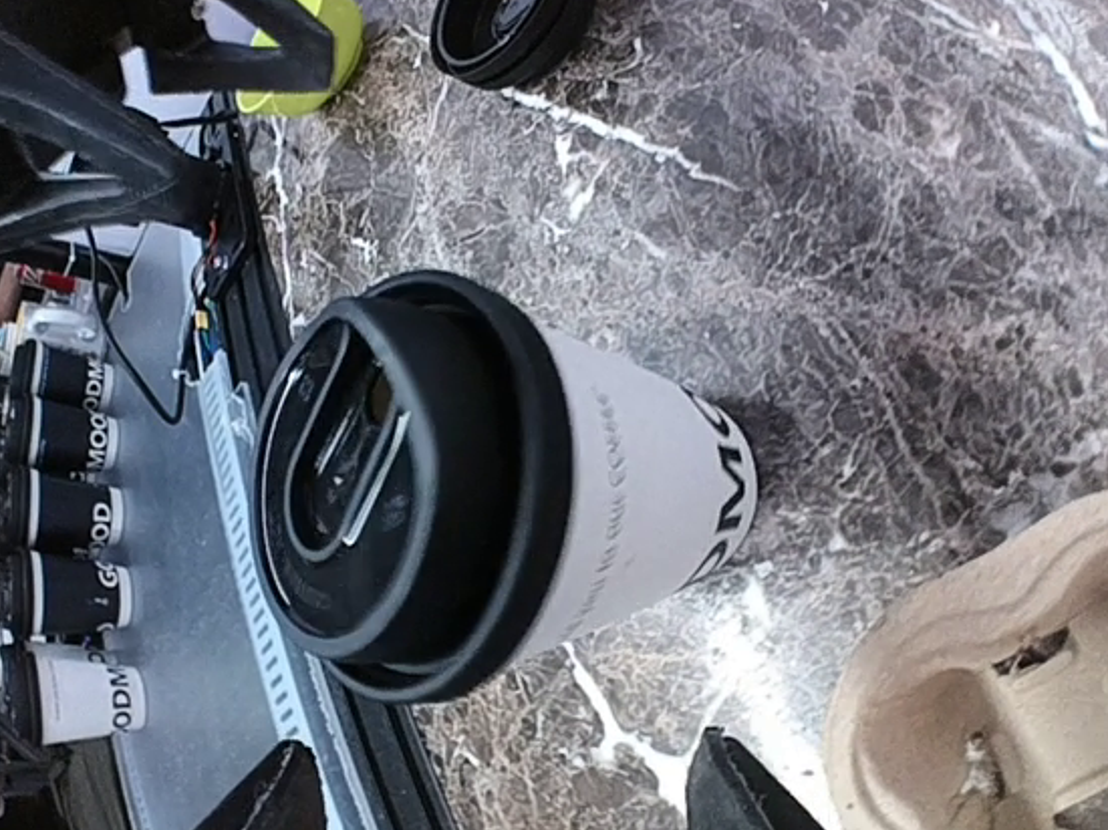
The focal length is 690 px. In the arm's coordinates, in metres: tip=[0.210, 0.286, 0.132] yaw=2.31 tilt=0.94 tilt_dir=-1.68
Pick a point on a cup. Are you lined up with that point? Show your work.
Cup: at (544, 476)
Going straight down, the gripper lands at: (791, 666)
Error right in the image ≈ 0.000 m
Error up in the image ≈ 0.046 m
Image right, in the arm's axes = (cos(yaw), sin(yaw)) = (cos(2.31), sin(2.31)) = (-0.674, 0.739)
Image up, in the arm's axes = (-sin(yaw), cos(yaw)) = (-0.739, -0.674)
Move = error right × image right + error up × image up = 0.000 × (-0.674, 0.739) + 0.046 × (-0.739, -0.674) = (-0.034, -0.031) m
Goal = tip + move = (0.210, 0.286) + (-0.034, -0.031) = (0.176, 0.255) m
Length of the move = √((-0.034)² + (-0.031)²) = 0.046 m
Lined up (within 0.02 m)? 0.046 ≥ 0.02, so no
